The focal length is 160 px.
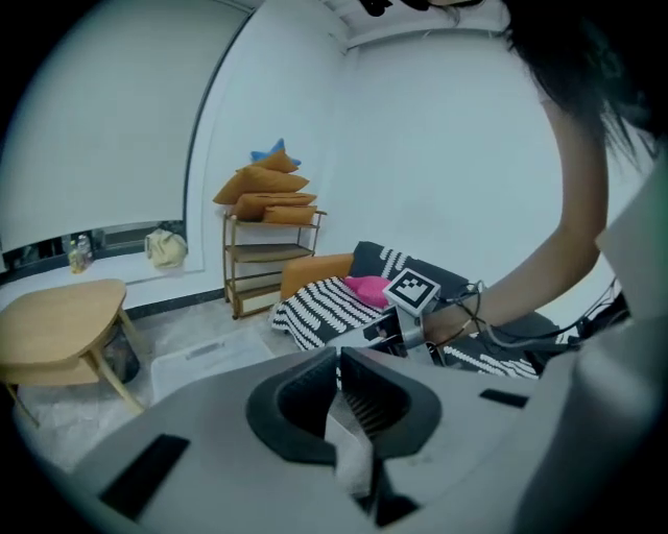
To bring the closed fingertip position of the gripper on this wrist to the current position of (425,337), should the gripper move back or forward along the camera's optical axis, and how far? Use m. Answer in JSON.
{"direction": "forward", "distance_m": 0.090}

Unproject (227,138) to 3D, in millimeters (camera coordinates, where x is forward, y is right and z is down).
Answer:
(751, -727, -868)

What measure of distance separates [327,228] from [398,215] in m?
0.67

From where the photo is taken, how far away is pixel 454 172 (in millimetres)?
772

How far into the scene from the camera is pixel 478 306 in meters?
0.19

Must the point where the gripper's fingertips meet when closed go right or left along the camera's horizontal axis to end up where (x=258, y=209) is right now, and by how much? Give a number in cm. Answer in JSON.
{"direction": "left", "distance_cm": 48.4}

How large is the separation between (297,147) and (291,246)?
868mm

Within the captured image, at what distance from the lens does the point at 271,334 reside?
3.191 ft

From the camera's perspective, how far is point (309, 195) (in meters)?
1.10

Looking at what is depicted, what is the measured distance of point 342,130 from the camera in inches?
47.34

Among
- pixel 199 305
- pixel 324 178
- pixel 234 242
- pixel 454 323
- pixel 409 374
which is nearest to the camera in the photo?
pixel 409 374

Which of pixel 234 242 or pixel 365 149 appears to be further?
pixel 365 149

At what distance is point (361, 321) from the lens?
27.79 inches

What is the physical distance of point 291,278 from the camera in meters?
0.78

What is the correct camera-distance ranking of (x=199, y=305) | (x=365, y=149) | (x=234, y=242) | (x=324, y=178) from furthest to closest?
(x=324, y=178) > (x=365, y=149) > (x=199, y=305) > (x=234, y=242)

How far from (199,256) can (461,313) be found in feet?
4.50

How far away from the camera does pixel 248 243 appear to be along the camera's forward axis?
1168 mm

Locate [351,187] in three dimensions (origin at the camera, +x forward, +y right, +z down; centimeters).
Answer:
(124.9, 13.3, -68.3)

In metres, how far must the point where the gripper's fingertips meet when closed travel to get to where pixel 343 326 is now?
0.59

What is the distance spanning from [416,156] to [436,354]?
122.1 cm

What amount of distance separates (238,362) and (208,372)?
0.14 meters

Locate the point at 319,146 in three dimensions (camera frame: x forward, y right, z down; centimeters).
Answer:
(123.9, -14.4, -111.6)

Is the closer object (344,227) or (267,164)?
(267,164)

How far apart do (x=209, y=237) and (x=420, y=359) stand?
4.298 ft

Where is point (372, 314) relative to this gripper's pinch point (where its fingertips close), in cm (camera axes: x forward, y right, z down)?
(65.7, 17.7, 18.6)

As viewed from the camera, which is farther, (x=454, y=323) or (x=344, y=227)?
(x=344, y=227)

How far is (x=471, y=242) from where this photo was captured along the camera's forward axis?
2.577 ft
